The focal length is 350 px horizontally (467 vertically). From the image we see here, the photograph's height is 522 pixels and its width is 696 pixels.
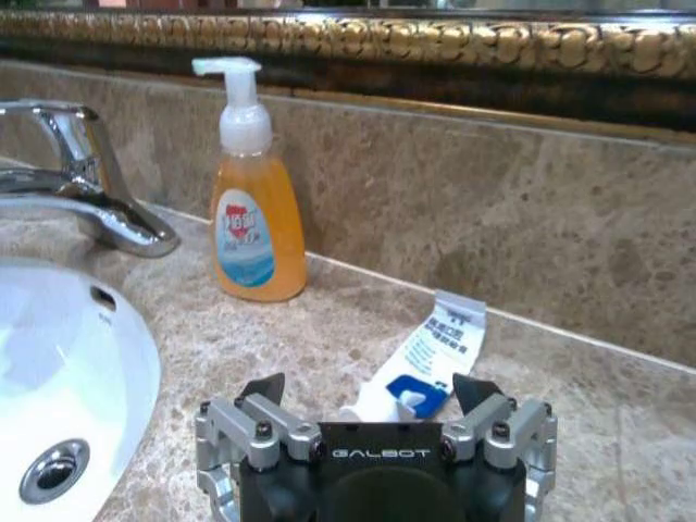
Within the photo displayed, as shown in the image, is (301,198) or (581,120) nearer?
(581,120)

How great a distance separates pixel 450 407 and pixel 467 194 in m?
0.13

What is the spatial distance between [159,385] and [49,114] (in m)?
0.25

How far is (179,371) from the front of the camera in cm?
27.1

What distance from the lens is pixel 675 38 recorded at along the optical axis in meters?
0.21

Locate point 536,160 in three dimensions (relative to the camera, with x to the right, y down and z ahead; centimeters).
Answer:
(14.1, -6.1, 26.8)

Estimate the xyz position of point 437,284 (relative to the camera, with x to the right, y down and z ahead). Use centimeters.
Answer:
(8.2, 1.2, 33.7)

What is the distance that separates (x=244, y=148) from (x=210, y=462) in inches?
7.66

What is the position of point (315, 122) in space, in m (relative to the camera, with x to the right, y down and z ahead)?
(-0.034, -0.104, 0.338)

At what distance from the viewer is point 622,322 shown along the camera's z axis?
0.28 m

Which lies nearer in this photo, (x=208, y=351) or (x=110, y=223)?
(x=208, y=351)

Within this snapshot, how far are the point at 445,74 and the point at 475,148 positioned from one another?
5.0 centimetres

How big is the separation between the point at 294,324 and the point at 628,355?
272mm

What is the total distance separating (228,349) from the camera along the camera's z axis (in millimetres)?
287

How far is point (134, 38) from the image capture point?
38.5cm

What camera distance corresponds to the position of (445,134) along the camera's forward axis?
291mm

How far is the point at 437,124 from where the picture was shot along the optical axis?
0.29 m

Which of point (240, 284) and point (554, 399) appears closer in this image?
point (554, 399)

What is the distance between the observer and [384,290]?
1.121 ft

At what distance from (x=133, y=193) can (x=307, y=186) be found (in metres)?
0.29

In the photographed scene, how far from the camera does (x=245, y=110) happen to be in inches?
11.27
